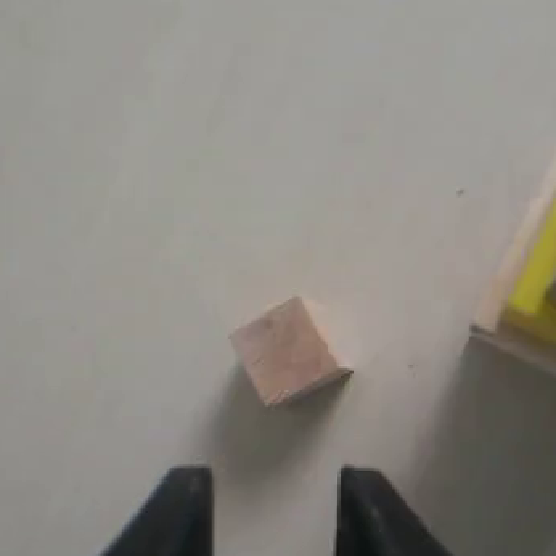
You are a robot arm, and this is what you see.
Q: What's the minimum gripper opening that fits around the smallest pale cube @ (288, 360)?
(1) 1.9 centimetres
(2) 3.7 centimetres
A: (2)
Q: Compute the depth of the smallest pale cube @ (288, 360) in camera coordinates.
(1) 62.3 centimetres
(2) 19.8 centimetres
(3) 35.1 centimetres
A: (3)
